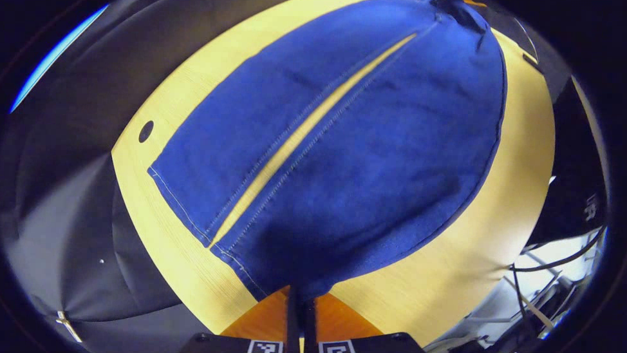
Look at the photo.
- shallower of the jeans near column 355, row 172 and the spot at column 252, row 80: the jeans near column 355, row 172
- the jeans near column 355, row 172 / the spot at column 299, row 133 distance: 80 mm
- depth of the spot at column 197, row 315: 195 mm
